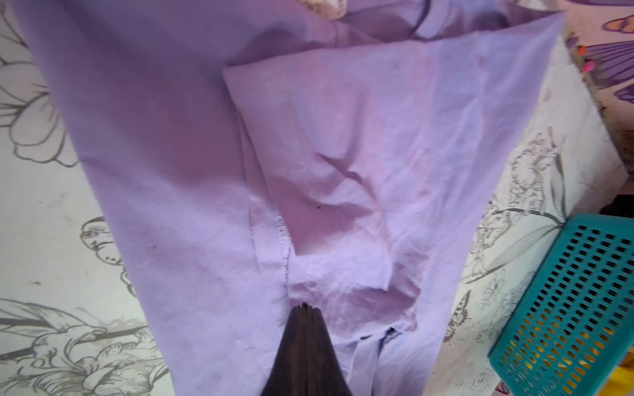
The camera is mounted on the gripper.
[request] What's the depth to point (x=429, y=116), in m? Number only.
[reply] 0.135
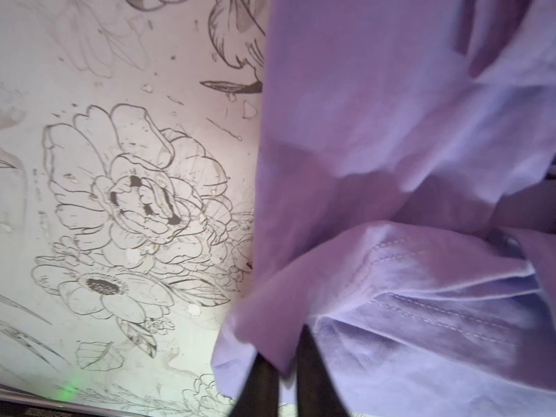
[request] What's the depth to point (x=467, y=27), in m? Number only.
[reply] 0.081
